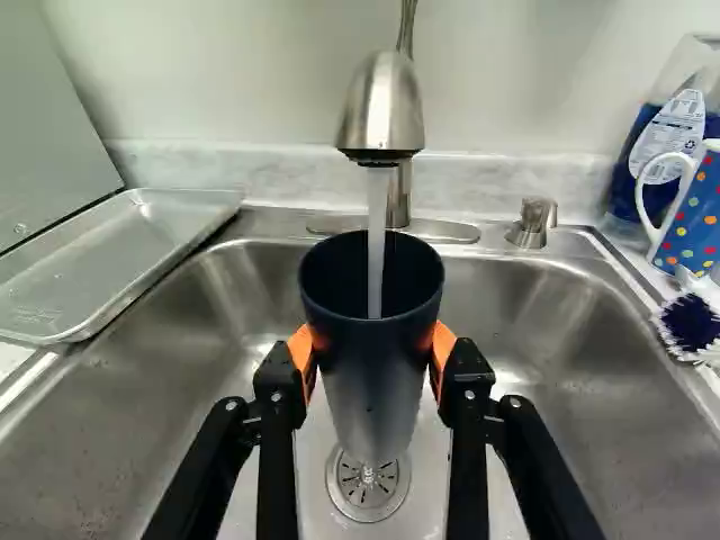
The drain at (368, 487) vs the tap at (381, 107): how much deeper into the scene is the first? Give it in cm. Tell me briefly.
=> Looks like 20.5 cm.
distance from camera to the metal tray at (125, 253)? Give it in cm. Tell me briefly.
=> Its depth is about 37.0 cm.
distance camera the sink at (563, 326)
Give it in cm. Tell me briefly.
=> I'd estimate 35.0 cm.
Estimate the distance from the camera to the spot at (181, 261). Give it in cm. Tell me briefly.
=> Estimated at 34.5 cm.
What distance separates the spot at (626, 342) from the camera? Give it in cm. Tell me briefly.
=> The camera is 27.2 cm from the spot at (626, 342).
Ranking the spot at (258, 350) and the spot at (554, 70) by distance from the camera, which comes out farther? Tell me briefly.
=> The spot at (258, 350), by depth.
Checking: how far is the spot at (505, 53) from my camera right now? Give it in cm. Tell me briefly.
=> Looks like 34.4 cm.
